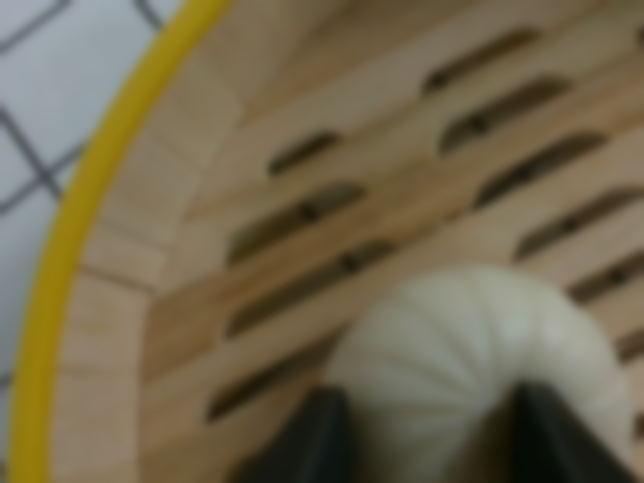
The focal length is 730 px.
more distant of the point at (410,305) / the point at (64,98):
point at (64,98)
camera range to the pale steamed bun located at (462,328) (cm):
11.6
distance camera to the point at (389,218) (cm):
16.5
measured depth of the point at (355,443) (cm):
11.6
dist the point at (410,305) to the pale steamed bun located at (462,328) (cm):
1.0
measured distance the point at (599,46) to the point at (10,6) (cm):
17.3
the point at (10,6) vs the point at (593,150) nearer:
point at (593,150)
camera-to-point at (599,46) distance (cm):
16.3
